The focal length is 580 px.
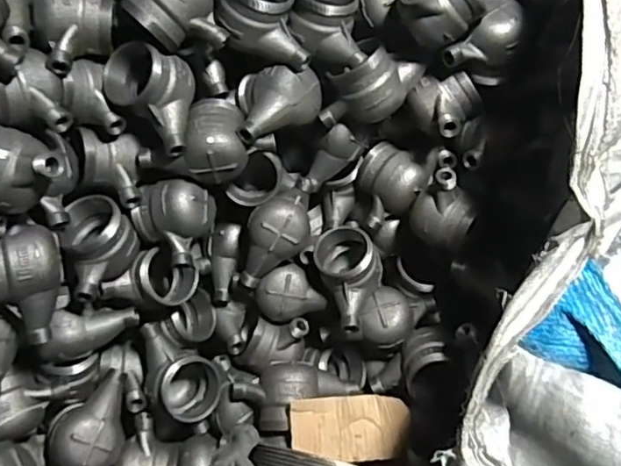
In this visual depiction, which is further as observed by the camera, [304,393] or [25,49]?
[304,393]

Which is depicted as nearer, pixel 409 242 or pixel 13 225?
pixel 13 225

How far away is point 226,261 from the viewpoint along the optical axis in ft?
2.720

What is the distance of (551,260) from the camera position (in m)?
0.479

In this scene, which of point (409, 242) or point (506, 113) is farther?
point (409, 242)

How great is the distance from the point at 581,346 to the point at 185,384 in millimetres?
534

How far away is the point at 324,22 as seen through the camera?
0.670 meters

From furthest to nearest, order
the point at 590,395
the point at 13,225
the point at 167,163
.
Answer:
1. the point at 167,163
2. the point at 13,225
3. the point at 590,395

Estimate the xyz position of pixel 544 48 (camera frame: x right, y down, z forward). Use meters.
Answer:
(0.259, -0.205, 0.633)

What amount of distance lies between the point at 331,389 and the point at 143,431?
0.816ft

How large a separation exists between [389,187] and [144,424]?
1.460ft

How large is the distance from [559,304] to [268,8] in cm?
43.0

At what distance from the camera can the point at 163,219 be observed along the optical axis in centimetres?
69.4

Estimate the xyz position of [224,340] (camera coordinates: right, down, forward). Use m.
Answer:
(-0.121, 0.150, 0.835)

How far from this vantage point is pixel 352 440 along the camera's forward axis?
0.722m

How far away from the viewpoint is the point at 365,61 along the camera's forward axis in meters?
0.666

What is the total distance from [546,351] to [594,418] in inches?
5.18

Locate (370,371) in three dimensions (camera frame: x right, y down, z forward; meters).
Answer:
(0.087, 0.199, 0.862)

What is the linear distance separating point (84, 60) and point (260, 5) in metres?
0.209

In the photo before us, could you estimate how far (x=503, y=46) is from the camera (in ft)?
2.183

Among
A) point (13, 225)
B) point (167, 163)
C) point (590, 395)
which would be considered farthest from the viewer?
point (167, 163)

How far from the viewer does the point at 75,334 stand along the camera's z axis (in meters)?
0.721

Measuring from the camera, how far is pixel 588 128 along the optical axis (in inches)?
19.50
